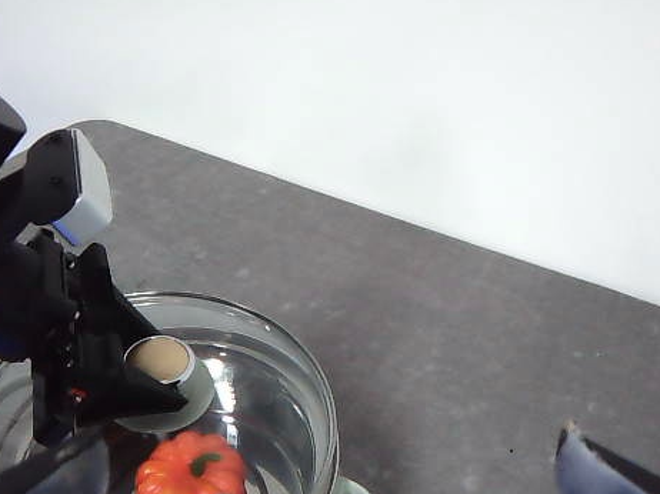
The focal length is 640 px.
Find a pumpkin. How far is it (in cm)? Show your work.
Pixel: (190, 484)
Endpoints: (135, 487), (245, 487)
Apparent size = 245 - 135 = 110 px
Physical size ≈ 7.7 cm
Distance from the camera = focal length × physical size / apparent size = 640 × 7.7 / 110 = 44.8 cm
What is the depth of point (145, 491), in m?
0.45
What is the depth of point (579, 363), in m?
0.70
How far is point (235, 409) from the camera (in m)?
0.54
